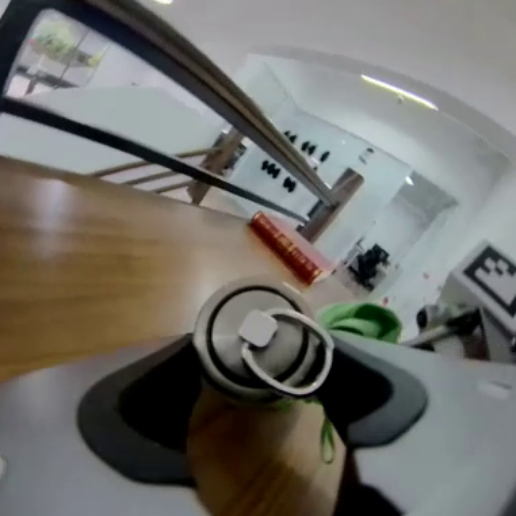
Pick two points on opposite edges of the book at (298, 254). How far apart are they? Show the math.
Physical size ≈ 26.6 cm
Endpoints: (256, 212), (322, 278)
Size in the image = √((322 − 256)² + (278 − 212)²) = 93 px
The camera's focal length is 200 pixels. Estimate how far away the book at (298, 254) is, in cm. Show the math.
Depth = focal length × physical size ÷ size in the image = 200 × 26.6 ÷ 93 = 57.2 cm
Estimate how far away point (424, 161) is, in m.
2.439
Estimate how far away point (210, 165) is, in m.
2.153
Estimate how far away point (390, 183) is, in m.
2.747
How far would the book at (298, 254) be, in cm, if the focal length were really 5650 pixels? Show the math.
Depth = focal length × physical size ÷ size in the image = 5650 × 26.6 ÷ 93 = 1616.0 cm
